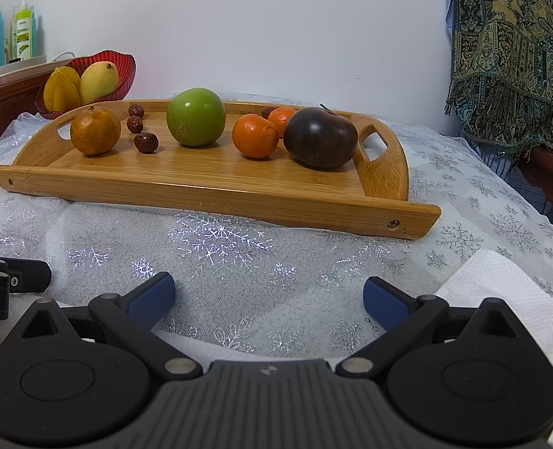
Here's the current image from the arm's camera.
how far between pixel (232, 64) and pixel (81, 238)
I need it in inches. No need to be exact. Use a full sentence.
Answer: Pixel (232, 64) and pixel (81, 238) sit about 23 in from each other.
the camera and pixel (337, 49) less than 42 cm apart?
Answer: No.
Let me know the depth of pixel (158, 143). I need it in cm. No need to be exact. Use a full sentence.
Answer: Relative to the camera, pixel (158, 143) sits at a depth of 26 cm.
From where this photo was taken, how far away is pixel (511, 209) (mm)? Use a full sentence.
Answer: Measured from the camera, pixel (511, 209) is 255 mm away.
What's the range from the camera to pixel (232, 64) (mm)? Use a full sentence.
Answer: The depth of pixel (232, 64) is 622 mm.
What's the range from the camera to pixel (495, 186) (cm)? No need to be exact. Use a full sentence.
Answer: From where the picture was taken, pixel (495, 186) is about 31 cm away.
